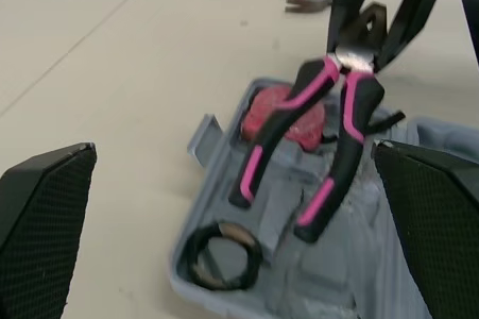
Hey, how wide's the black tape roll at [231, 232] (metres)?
roughly 0.045 m
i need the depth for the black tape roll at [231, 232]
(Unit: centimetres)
I'd say 25.1 cm.
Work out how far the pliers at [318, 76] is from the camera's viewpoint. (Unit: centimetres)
Approximately 26.8 cm.
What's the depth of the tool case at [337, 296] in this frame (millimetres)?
The depth is 236 mm.
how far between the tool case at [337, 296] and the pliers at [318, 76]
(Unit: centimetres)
Straight line: 13.2 cm.
